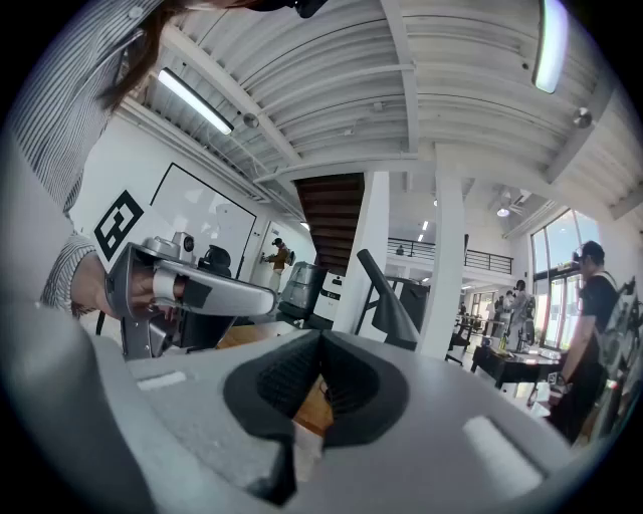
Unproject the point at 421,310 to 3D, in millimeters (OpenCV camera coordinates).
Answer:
(1024, 566, 1357)

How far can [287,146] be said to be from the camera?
75.37 inches

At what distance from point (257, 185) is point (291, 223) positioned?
1.923 meters

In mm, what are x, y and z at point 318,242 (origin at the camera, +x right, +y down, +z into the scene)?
(-76, -303, 3354)

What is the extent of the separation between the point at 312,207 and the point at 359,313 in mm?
2114

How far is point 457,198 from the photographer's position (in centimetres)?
107.5

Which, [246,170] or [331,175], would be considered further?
[246,170]

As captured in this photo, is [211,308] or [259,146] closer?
[211,308]

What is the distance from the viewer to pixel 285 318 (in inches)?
103.24

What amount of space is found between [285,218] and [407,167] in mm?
3537

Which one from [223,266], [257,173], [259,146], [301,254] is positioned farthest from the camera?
[301,254]

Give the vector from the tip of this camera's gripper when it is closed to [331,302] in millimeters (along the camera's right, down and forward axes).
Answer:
(141, 670, 2179)

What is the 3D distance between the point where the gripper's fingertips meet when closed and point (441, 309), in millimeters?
1307

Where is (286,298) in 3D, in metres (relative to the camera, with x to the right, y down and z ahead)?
(-0.674, 0.810, 2.780)

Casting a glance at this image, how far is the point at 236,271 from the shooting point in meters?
1.844

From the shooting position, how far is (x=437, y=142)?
125.6 centimetres

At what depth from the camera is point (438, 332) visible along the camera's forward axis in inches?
36.23

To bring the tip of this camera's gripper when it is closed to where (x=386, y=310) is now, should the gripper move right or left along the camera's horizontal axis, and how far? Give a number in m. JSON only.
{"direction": "right", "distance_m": 0.187}

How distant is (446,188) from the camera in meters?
1.142

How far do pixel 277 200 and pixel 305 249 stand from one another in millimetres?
2278

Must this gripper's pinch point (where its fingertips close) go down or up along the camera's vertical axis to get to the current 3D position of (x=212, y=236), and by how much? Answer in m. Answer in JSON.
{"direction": "up", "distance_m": 0.277}

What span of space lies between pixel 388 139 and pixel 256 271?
3927 mm

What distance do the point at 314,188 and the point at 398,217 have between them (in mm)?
5823

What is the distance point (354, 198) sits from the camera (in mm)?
2349

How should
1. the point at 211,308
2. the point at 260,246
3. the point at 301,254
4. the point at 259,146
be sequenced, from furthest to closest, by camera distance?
the point at 301,254, the point at 260,246, the point at 259,146, the point at 211,308

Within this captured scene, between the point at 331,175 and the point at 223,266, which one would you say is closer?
the point at 223,266

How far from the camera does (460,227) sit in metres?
1.020
